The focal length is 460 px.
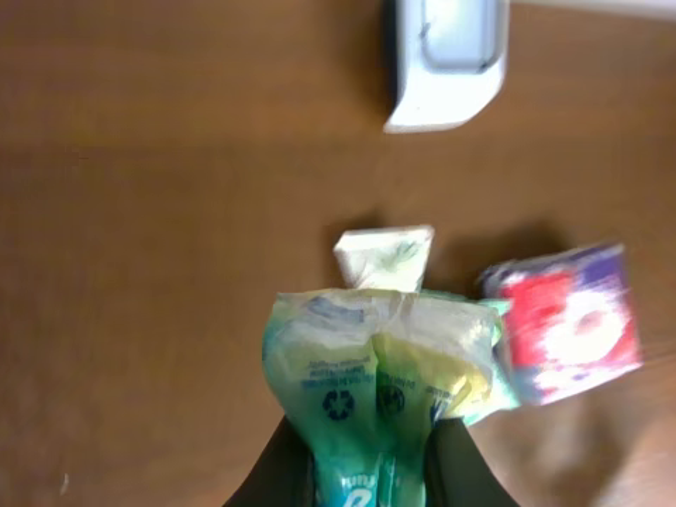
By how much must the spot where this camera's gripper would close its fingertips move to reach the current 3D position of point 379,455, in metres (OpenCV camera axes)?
(0.000, 0.000, -0.019)

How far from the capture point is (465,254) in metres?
0.432

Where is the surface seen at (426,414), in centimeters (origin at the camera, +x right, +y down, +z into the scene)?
(1.5, 2.7, 7.5)

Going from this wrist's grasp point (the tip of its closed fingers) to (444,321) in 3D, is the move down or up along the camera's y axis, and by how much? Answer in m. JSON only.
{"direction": "up", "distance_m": 0.021}

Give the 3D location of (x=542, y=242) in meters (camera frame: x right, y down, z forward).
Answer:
(0.212, -0.011, 0.457)

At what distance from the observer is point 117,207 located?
0.353m

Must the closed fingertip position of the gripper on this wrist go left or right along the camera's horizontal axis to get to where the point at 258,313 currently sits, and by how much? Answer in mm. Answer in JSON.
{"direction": "left", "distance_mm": 71}

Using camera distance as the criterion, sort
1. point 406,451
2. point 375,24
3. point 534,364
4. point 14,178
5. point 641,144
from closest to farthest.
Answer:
point 406,451 < point 14,178 < point 534,364 < point 375,24 < point 641,144

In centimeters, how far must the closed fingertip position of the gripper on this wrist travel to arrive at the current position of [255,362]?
29.5

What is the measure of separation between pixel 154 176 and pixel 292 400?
32.3 cm

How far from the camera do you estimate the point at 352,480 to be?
76mm

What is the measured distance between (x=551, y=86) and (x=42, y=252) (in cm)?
48.6

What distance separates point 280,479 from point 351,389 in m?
0.019

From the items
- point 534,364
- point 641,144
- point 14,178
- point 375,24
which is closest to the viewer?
point 14,178

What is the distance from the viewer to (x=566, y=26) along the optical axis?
18.68 inches

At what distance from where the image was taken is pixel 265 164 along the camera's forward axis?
383mm

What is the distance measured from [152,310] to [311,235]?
136mm

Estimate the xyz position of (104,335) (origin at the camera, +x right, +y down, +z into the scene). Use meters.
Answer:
(-0.170, 0.060, 0.348)

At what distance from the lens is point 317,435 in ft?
0.248

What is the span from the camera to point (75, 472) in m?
0.340

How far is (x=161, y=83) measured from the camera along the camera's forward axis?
0.363 metres

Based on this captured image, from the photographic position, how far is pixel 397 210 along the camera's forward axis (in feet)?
1.358

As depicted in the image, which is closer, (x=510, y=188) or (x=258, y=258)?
(x=258, y=258)

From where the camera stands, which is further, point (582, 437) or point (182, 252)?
point (582, 437)

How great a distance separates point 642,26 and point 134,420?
0.661 m

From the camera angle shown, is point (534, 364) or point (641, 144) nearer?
point (534, 364)

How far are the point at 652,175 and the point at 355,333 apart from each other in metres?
0.570
